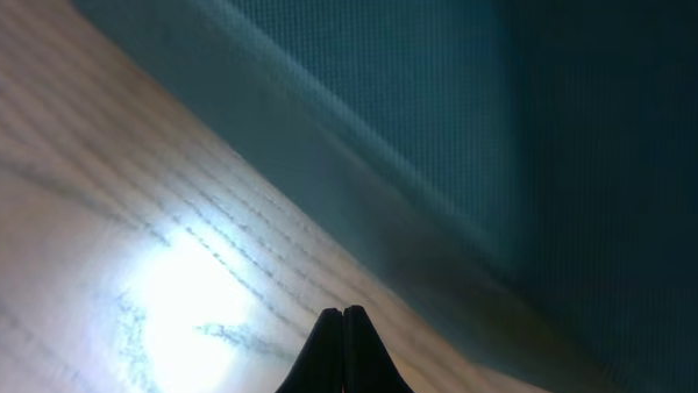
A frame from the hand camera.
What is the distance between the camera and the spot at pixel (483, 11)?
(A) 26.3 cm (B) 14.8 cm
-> B
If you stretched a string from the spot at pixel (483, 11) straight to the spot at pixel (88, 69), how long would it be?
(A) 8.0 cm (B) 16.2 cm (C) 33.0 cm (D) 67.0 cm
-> B
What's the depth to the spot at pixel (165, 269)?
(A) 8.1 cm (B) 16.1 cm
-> B
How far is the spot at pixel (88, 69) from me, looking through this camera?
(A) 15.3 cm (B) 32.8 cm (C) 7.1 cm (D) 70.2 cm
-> A
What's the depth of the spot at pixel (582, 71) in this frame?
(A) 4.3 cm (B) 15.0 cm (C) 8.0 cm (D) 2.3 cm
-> B
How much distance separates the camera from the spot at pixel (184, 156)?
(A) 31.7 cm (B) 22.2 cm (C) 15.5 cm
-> C
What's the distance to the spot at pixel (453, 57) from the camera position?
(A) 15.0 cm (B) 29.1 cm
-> A
